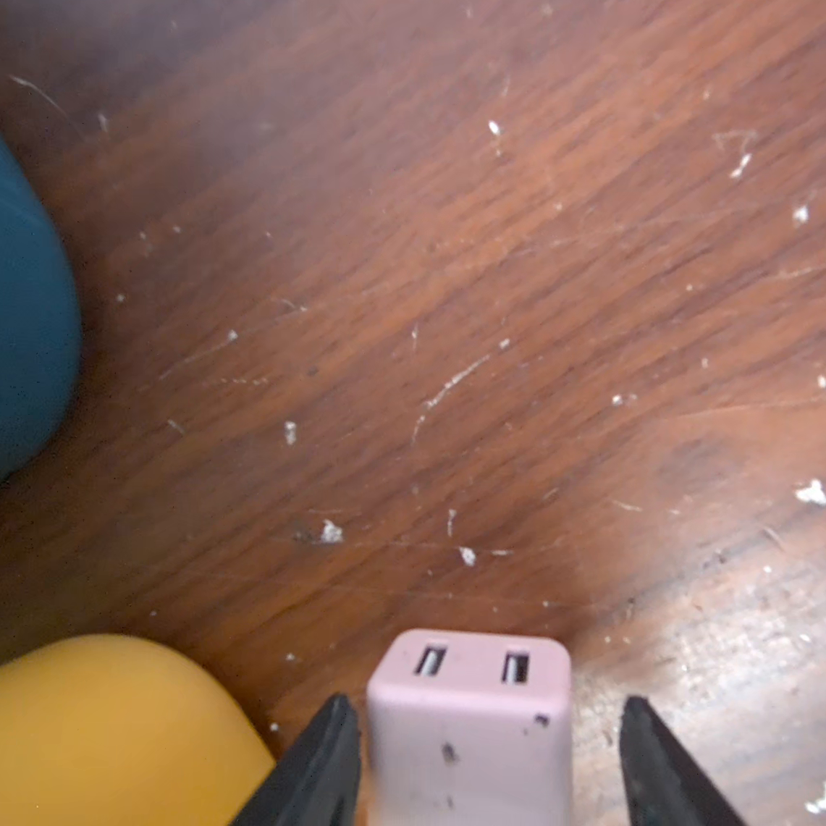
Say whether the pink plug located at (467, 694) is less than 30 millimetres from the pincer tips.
Yes.
